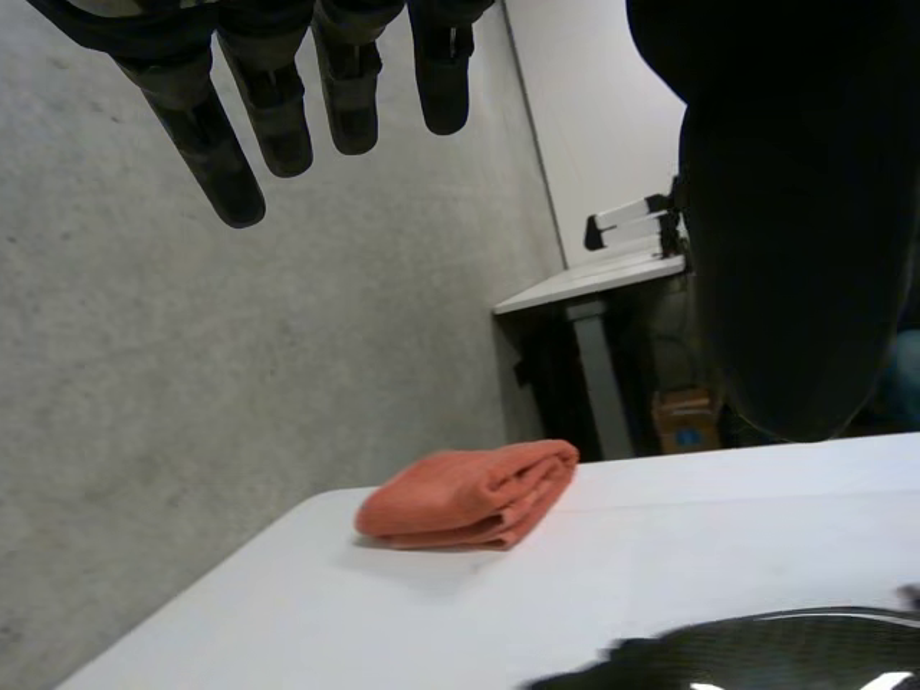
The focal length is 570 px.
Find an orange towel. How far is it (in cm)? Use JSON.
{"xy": [467, 496], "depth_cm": 57.2}
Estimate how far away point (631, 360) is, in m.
1.878
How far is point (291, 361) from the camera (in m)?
0.941
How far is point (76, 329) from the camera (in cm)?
63.4
